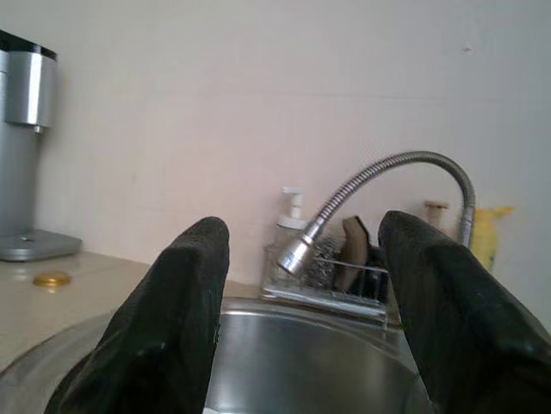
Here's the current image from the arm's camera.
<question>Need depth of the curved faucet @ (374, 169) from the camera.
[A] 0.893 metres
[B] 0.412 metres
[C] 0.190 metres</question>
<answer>[B]</answer>
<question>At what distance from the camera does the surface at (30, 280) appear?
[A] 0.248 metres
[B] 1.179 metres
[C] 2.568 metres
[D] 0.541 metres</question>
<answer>[D]</answer>
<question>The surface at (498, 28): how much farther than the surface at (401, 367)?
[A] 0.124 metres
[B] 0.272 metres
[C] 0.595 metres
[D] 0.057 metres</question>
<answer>[A]</answer>
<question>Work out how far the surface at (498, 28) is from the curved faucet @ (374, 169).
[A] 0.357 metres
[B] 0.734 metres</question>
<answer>[A]</answer>
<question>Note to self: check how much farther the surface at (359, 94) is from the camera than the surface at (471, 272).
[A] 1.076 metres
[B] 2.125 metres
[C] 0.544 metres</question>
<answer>[C]</answer>
